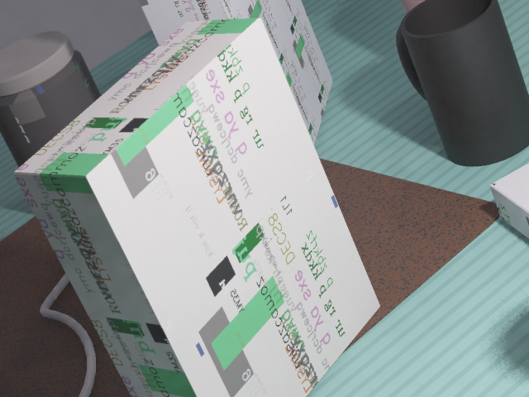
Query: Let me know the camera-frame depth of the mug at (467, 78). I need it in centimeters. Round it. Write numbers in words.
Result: one hundred one centimetres
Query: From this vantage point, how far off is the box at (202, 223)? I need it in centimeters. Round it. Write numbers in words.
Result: eighty-two centimetres
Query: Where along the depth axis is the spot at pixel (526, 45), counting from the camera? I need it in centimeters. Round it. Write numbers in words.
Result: one hundred eighteen centimetres
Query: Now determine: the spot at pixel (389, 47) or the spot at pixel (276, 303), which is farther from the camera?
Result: the spot at pixel (389, 47)
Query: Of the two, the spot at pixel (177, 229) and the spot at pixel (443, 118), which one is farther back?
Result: the spot at pixel (443, 118)
